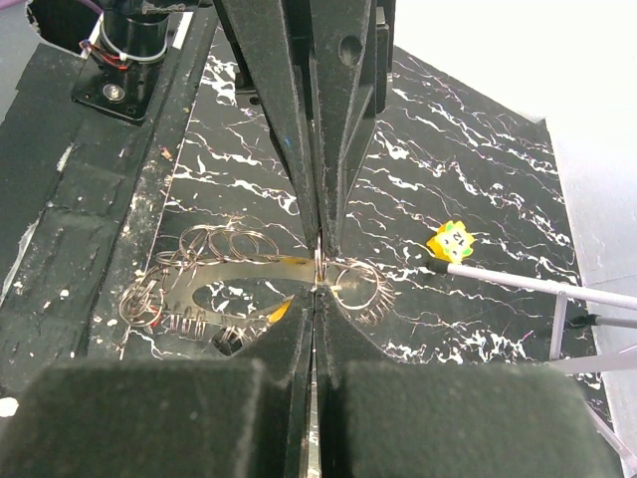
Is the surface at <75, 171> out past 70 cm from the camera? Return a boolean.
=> False
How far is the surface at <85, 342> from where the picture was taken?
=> 12.9 in or so.
